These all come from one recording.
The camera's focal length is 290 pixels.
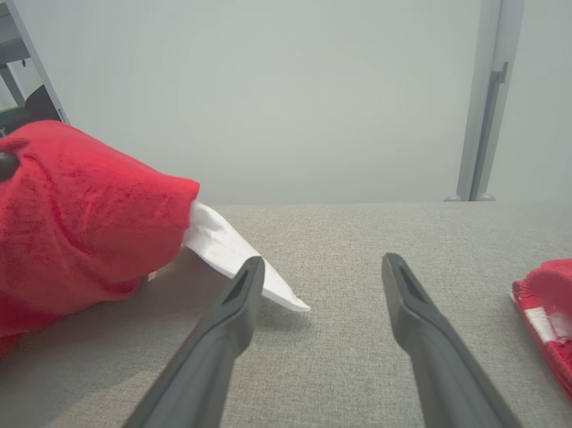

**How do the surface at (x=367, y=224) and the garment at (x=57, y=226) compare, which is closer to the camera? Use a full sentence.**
Comparing the surface at (x=367, y=224) with the garment at (x=57, y=226), the nearer to the camera is the garment at (x=57, y=226).

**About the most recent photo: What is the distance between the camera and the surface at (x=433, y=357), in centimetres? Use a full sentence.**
From where the picture was taken, the surface at (x=433, y=357) is about 6 cm away.

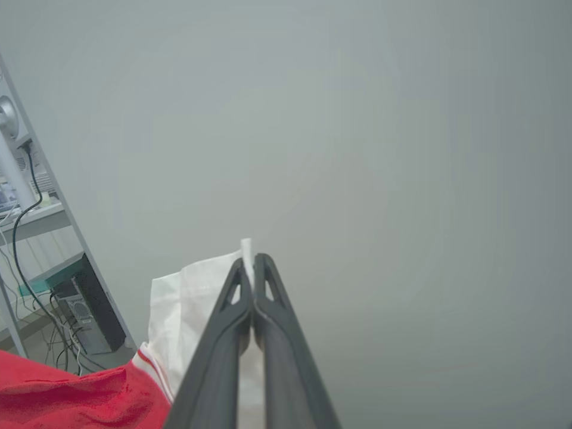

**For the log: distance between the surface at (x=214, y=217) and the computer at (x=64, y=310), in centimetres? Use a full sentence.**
The computer at (x=64, y=310) lies at a distance from the surface at (x=214, y=217) of about 107 cm.

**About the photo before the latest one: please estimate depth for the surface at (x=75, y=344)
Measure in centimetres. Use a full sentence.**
The distance from the camera to the surface at (x=75, y=344) is 24 cm.

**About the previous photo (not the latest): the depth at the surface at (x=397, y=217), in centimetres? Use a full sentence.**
The camera sees the surface at (x=397, y=217) at a depth of 33 cm.

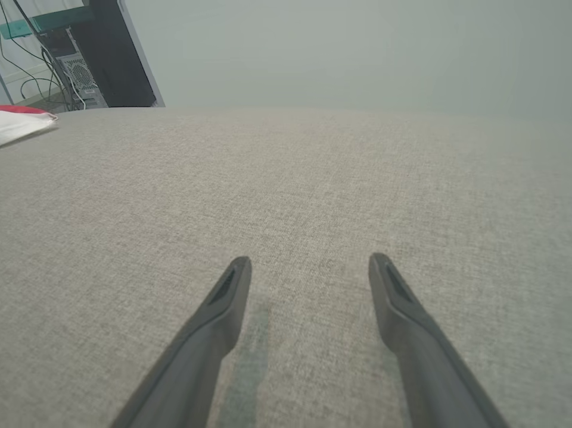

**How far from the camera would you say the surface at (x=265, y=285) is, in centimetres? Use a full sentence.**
The surface at (x=265, y=285) has a depth from the camera of 12 cm.

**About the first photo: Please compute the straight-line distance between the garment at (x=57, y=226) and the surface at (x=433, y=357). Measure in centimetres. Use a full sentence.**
The garment at (x=57, y=226) and the surface at (x=433, y=357) sit about 19 cm from each other.

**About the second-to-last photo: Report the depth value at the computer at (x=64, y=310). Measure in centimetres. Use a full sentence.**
The camera depth at the computer at (x=64, y=310) is 110 cm.

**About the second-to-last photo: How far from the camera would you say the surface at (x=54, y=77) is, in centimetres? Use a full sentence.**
The estimated depth of the surface at (x=54, y=77) from the camera is 53 cm.

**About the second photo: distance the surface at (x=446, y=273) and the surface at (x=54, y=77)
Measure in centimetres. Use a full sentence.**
A string stretched from the surface at (x=446, y=273) to the surface at (x=54, y=77) would measure 75 cm.

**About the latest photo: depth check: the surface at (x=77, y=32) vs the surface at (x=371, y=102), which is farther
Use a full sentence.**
As for the surface at (x=77, y=32) and the surface at (x=371, y=102), the farther away is the surface at (x=77, y=32).

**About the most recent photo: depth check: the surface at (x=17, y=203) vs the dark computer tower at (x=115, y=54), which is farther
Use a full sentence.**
Seen from the camera, of the surface at (x=17, y=203) and the dark computer tower at (x=115, y=54) the further one is the dark computer tower at (x=115, y=54).

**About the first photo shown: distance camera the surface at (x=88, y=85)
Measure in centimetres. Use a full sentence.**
The picture puts the surface at (x=88, y=85) at a depth of 72 cm.

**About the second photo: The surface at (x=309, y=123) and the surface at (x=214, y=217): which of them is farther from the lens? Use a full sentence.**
Between the surface at (x=309, y=123) and the surface at (x=214, y=217), the greater distance from the camera belongs to the surface at (x=214, y=217).

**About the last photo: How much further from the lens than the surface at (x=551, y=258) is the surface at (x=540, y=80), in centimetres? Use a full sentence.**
The surface at (x=540, y=80) is farther from the camera than the surface at (x=551, y=258) by 31 cm.

